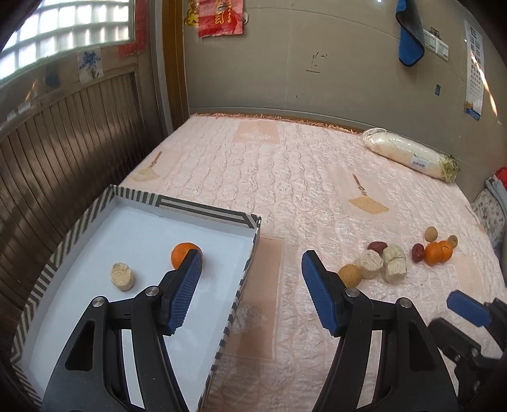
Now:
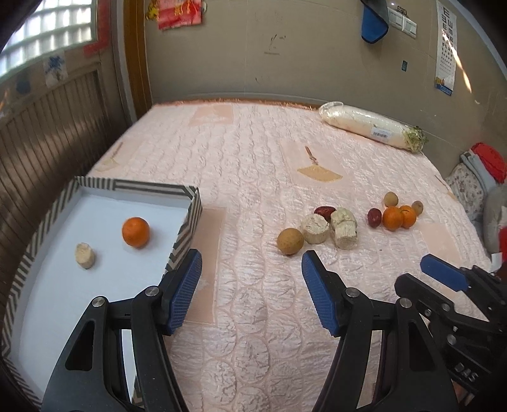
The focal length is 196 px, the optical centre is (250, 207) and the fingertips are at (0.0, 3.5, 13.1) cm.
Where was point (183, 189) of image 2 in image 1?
[243, 217]
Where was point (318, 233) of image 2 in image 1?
[374, 270]
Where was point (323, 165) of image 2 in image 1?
[371, 196]
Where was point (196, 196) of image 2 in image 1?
[259, 226]
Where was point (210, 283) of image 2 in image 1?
[269, 319]
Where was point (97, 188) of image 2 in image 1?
[136, 201]
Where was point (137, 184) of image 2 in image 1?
[188, 204]
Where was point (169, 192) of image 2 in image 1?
[225, 218]
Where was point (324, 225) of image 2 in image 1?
[379, 262]
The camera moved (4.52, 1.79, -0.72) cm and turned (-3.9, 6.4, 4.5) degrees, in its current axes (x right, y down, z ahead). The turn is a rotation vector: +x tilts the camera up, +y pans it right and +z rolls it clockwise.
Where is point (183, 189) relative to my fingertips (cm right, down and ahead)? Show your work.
Match in image 1: (243, 217)
Lens distortion: too large to triangulate
Depth ≈ 21.5 cm
Right of the camera ≈ -7.8 cm
Down from the camera ≈ -2.0 cm
From the fingertips = (right, down, depth) - fingertips = (-7.8, -2.0, 21.5) - (0.0, 3.5, 13.1) = (-7.8, -5.5, 8.4) cm
Would closing now pinch that exact spot? no
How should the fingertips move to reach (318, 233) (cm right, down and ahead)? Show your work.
Match in image 1: (374, 270)
Lens distortion: too large to triangulate
Depth ≈ 19.4 cm
Right of the camera ≈ 7.1 cm
Down from the camera ≈ 2.8 cm
From the fingertips = (right, down, depth) - fingertips = (7.1, 2.8, 19.4) - (0.0, 3.5, 13.1) = (7.1, -0.7, 6.3) cm
Would closing now pinch that exact spot? no
